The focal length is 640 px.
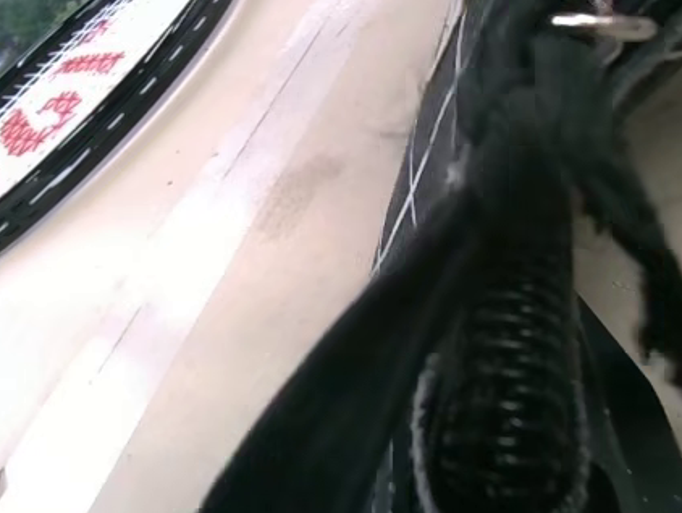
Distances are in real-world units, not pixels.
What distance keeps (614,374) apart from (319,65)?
0.245 metres

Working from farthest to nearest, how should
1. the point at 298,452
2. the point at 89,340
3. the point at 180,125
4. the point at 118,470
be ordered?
the point at 180,125
the point at 89,340
the point at 118,470
the point at 298,452

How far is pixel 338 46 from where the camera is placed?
0.291 metres

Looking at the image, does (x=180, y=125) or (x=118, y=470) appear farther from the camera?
(x=180, y=125)

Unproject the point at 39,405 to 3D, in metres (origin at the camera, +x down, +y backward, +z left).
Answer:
(0.053, -0.243, 0.108)

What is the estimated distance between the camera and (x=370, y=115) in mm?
234

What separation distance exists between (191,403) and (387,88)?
0.131 meters

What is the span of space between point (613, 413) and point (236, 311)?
0.154 metres

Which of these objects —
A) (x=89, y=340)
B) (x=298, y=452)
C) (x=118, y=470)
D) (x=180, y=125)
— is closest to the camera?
(x=298, y=452)

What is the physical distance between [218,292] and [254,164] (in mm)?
66

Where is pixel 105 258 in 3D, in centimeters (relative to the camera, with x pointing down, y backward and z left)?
(0.0, -28.9, 10.2)

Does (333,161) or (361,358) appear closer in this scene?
(361,358)

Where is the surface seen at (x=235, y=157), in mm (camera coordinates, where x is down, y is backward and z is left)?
(-43, -279, 45)

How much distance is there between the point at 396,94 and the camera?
9.14 inches

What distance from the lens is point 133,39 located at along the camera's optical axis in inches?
17.02

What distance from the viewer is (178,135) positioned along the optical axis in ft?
1.088

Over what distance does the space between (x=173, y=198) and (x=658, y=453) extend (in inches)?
9.96

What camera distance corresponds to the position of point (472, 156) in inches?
2.43

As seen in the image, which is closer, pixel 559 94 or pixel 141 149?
pixel 559 94

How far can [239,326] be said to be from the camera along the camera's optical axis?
20.2 centimetres

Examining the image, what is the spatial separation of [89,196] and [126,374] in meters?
0.153

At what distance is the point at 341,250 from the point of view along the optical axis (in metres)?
0.195

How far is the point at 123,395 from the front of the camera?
218 mm
